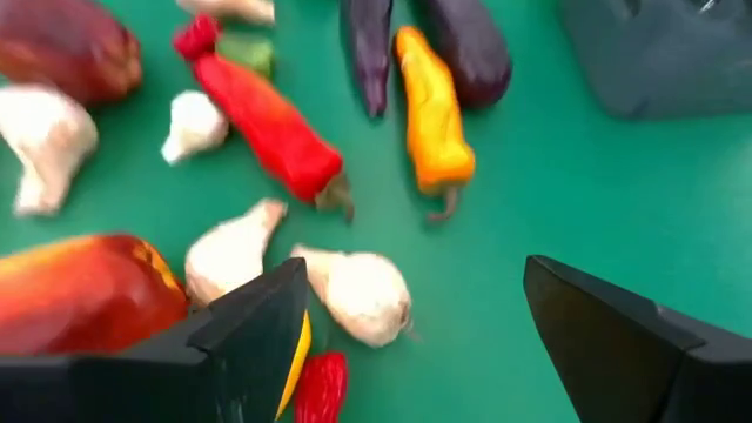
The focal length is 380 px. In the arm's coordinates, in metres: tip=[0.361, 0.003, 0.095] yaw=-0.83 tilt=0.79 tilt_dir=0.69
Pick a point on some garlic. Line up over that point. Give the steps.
Garlic: pixel (357, 293)
Spot straight below the gripper: (389, 320)
Offset right in the image ≈ -0.015 m
Offset up in the image ≈ 0.012 m
Image right, in the arm's axes = (cos(yaw), sin(yaw)) = (cos(-0.83), sin(-0.83)) = (0.675, -0.738)
Image up, in the arm's axes = (-sin(yaw), cos(yaw)) = (0.738, 0.675)
Move = offset right × image right + offset up × image up = -0.015 × (0.675, -0.738) + 0.012 × (0.738, 0.675) = (-0.001, 0.019) m
New position = tip + move = (0.361, 0.003) + (-0.001, 0.019) = (0.360, 0.022) m
Distance to move = √((-0.001)² + 0.019²) = 0.019 m
Already lined up (within 0.02 m)? 0.019 < 0.02, so yes
